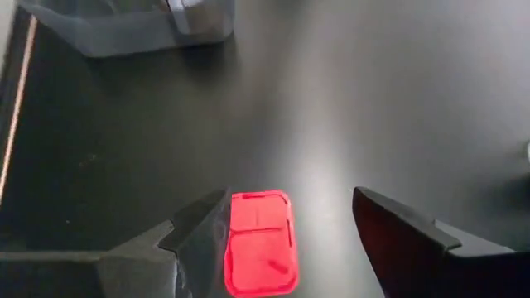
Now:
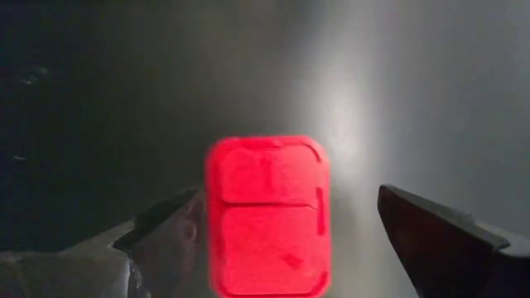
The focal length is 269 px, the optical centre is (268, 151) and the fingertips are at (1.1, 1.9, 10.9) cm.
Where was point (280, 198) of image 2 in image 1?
[265, 226]
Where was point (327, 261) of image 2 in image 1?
[295, 265]
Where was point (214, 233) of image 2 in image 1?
[227, 247]
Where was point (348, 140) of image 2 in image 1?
[304, 189]
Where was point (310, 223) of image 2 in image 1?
[284, 240]
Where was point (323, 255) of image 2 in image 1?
[293, 260]
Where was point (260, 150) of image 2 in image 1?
[252, 199]
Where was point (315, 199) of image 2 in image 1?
[285, 226]
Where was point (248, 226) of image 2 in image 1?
[246, 244]
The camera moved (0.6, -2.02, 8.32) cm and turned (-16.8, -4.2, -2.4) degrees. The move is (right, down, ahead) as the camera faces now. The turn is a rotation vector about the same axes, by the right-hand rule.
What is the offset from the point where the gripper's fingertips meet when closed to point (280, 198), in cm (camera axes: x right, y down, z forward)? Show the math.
In image 1: (265, 226)
Lens distortion: small
Corrected for the turn = (265, 226) rotated by (16.8, 4.2, 2.4) degrees = (283, 146)
Parallax in y = 146 - 198 = -52 px
Pixels from centre = 146 - 151 = -5 px
Depth = (focal length * move down - pixels from centre * move ahead) / parallax = (269 * (-2.02) - (-5) * 8.32) / (-52) = (-543.38 - (-41.6)) / (-52) = -501.78 / (-52) = 9.6 cm
Right of the camera = (x - centre x) * depth / focal length = (280 - 268) * 9.6 / 269 = 0.4 cm
Down from the camera = (y - centre y) * depth / focal length = (198 - 151) * 9.6 / 269 = 1.7 cm
From the fingertips = (right, down, depth) - fingertips = (0.4, 1.7, 9.6) - (1.1, 1.9, 10.9) = (-0.7, -0.2, -1.3) cm
Between the fingers? yes
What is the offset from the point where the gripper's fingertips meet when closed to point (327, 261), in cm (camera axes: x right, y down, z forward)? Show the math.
In image 1: (295, 265)
Lens distortion: small
Corrected for the turn = (295, 265) rotated by (16.8, 4.2, 2.4) degrees = (310, 182)
Parallax in y = 182 - 261 = -79 px
Pixels from centre = 182 - 151 = 31 px
Depth = (focal length * move down - pixels from centre * move ahead) / parallax = (269 * (-2.02) - 31 * 8.32) / (-79) = (-543.38 - 257.92) / (-79) = -801.3 / (-79) = 10.1 cm
Right of the camera = (x - centre x) * depth / focal length = (327 - 268) * 10.1 / 269 = 2.2 cm
Down from the camera = (y - centre y) * depth / focal length = (261 - 151) * 10.1 / 269 = 4.1 cm
From the fingertips = (right, down, depth) - fingertips = (2.2, 4.1, 10.1) - (1.1, 1.9, 10.9) = (1.1, 2.2, -0.8) cm
Between the fingers? no
